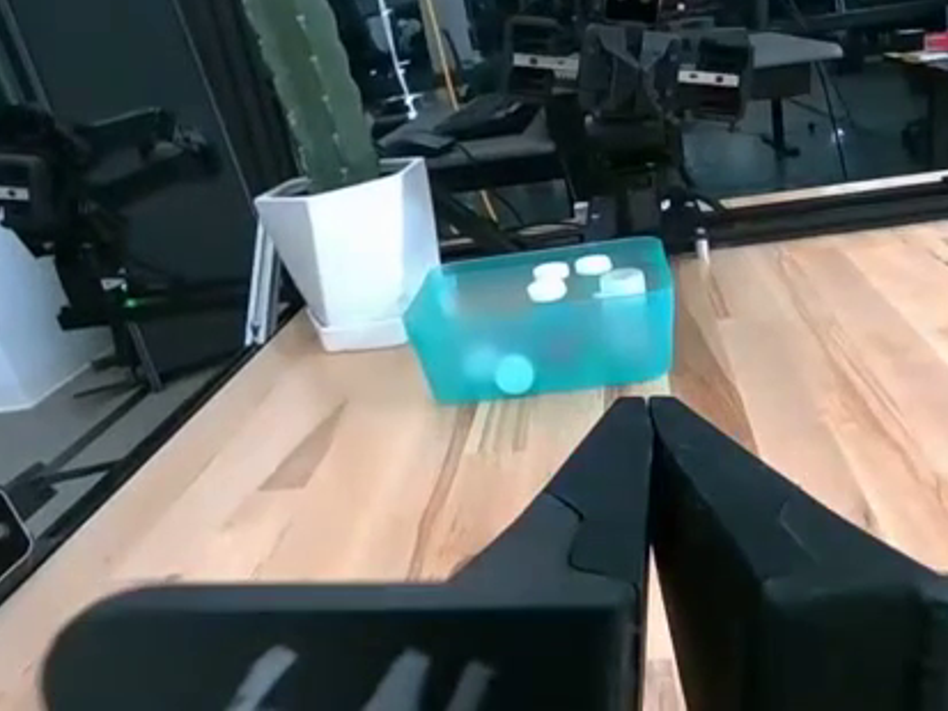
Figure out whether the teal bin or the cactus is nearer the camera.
The teal bin is the nearer one.
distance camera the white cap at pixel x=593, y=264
I'd estimate 0.565m.
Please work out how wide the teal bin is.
0.177m wide.
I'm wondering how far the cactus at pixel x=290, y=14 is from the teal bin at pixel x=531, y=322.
~0.315m
